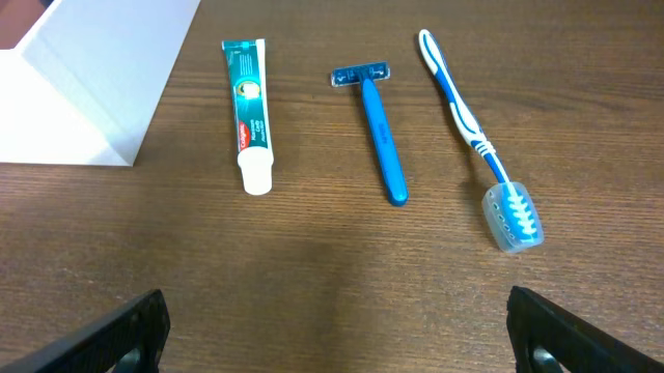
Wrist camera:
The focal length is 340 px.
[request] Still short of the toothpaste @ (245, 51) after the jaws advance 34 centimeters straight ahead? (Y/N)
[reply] N.
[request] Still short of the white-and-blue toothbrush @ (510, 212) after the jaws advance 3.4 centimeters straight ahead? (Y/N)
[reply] Y.
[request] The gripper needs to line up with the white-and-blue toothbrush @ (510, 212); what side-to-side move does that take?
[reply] 9.4 centimeters right.
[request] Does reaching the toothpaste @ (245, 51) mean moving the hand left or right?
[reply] Left.
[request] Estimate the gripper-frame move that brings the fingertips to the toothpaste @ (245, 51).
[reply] 6.7 centimeters left, then 5.8 centimeters up, then 21.1 centimeters forward.
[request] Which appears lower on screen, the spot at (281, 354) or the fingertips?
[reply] The spot at (281, 354).
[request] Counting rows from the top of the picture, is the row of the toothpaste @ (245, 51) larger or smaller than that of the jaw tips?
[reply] Smaller.
